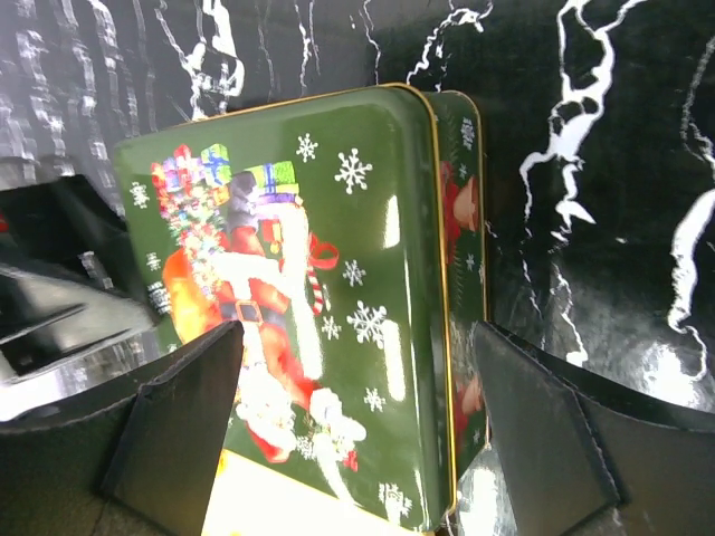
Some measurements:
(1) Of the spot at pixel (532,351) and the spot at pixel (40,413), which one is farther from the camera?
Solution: The spot at pixel (532,351)
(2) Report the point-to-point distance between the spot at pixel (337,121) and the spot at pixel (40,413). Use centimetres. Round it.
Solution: 11 centimetres
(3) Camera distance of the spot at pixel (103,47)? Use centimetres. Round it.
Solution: 33 centimetres
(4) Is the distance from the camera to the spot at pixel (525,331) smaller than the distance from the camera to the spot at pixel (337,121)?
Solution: No
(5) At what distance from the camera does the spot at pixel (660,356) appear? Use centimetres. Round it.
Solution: 16 centimetres
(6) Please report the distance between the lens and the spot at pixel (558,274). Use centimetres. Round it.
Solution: 17 centimetres
